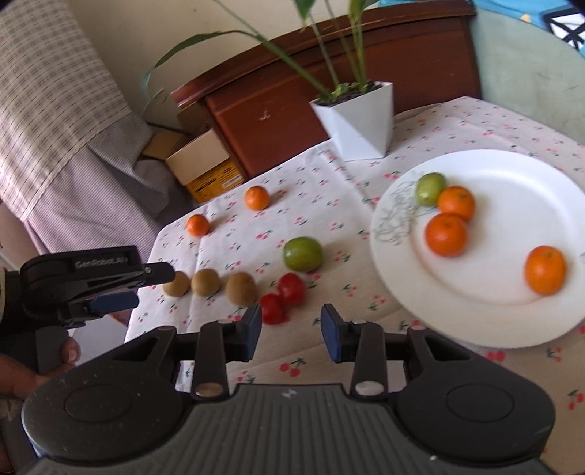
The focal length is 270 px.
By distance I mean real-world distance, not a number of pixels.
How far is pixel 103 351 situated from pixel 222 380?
43.7 cm

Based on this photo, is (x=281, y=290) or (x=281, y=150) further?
(x=281, y=150)

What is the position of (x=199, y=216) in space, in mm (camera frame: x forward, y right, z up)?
(337, -116, 37)

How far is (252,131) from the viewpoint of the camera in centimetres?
36.7

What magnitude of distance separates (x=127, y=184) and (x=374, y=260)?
468mm

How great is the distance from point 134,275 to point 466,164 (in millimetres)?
303

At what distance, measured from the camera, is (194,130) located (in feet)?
2.258

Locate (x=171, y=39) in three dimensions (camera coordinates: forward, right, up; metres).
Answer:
(0.541, -0.325, 0.572)

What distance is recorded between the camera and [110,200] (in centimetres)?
43.0

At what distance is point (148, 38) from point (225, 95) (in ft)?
1.722

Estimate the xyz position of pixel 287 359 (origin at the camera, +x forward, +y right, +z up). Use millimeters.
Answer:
(177, -1, -79)

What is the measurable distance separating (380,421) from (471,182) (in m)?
0.244

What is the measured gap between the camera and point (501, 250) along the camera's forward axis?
154mm

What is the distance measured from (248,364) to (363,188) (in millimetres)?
203

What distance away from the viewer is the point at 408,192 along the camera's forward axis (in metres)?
0.228

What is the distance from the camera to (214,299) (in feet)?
0.818

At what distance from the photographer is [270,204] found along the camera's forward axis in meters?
0.337

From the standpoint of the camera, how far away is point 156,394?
0.164 ft

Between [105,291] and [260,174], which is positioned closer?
[105,291]

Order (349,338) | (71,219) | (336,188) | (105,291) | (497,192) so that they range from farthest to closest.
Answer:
1. (71,219)
2. (336,188)
3. (497,192)
4. (105,291)
5. (349,338)

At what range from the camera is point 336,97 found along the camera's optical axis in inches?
11.23

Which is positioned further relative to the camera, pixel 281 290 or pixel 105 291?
pixel 281 290

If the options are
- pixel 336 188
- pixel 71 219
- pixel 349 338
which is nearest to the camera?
pixel 349 338
